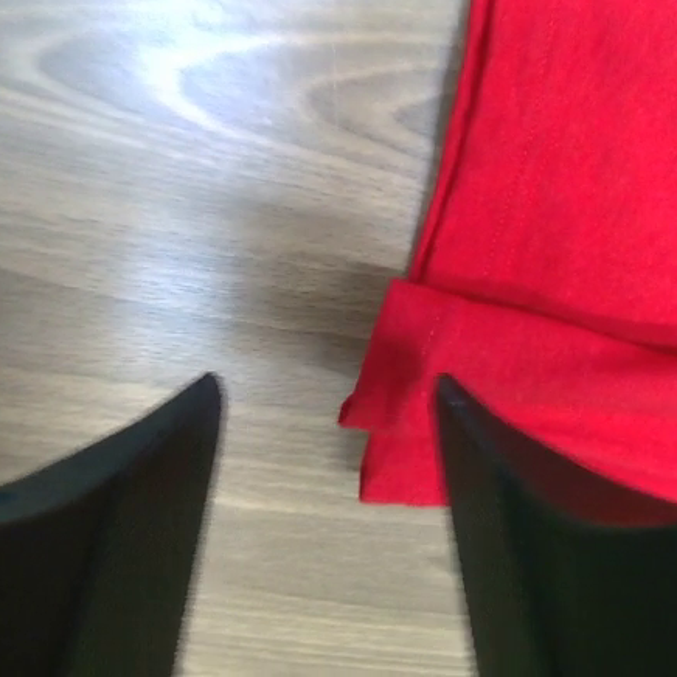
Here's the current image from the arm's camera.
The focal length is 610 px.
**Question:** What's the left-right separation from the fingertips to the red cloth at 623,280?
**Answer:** 86 millimetres right

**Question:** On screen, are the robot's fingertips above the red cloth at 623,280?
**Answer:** no

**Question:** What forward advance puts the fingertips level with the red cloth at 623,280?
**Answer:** 37 millimetres

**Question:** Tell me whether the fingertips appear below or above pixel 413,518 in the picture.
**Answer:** above

